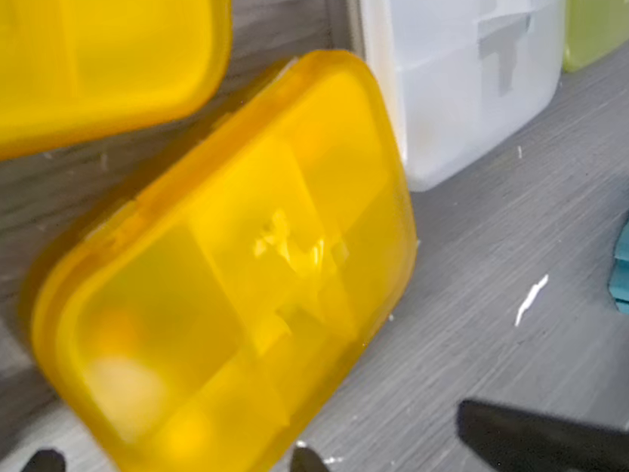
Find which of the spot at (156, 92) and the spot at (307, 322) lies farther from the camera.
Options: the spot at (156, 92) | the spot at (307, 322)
the spot at (307, 322)
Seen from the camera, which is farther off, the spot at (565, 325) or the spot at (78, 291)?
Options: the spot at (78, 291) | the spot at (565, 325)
the spot at (565, 325)
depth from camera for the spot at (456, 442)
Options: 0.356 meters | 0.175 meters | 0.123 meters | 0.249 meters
0.249 meters
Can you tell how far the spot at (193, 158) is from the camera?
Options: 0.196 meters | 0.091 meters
0.091 meters
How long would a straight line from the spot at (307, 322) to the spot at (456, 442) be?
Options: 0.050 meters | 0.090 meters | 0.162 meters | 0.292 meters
0.162 meters
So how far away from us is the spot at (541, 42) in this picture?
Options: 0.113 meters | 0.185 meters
0.185 meters
